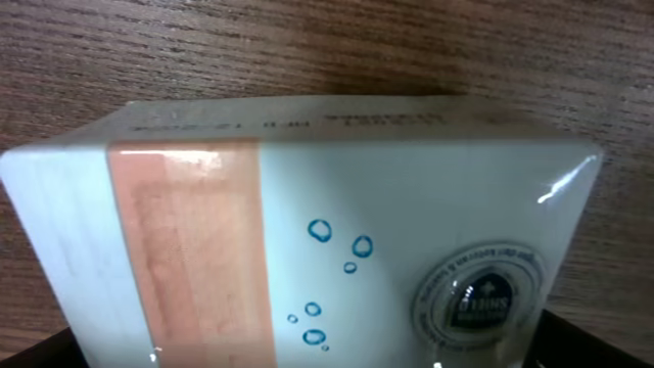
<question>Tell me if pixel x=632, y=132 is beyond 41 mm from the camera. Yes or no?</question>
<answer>yes</answer>
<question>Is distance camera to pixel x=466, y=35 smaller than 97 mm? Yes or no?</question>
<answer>yes</answer>
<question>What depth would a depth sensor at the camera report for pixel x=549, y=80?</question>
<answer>78 mm</answer>
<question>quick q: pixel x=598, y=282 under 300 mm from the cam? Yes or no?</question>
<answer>yes</answer>
